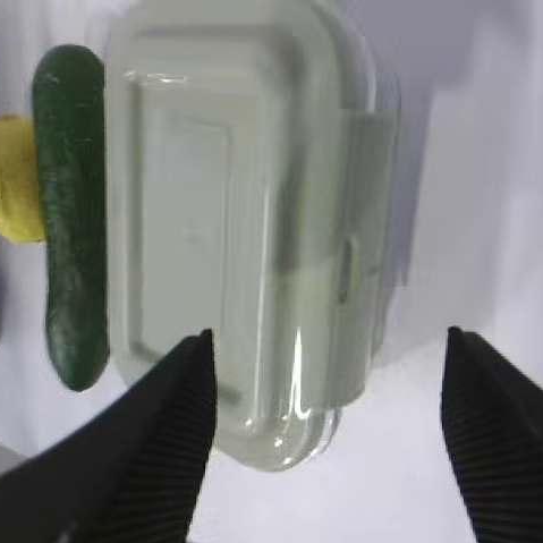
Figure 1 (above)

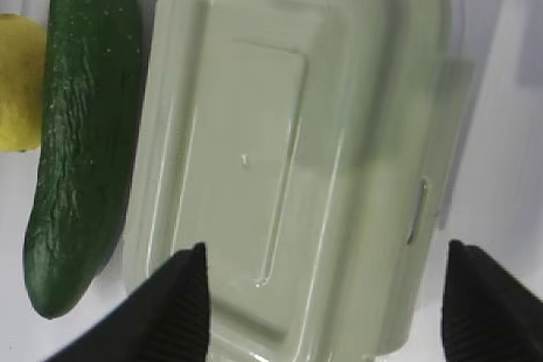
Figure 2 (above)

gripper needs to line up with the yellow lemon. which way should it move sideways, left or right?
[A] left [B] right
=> [A] left
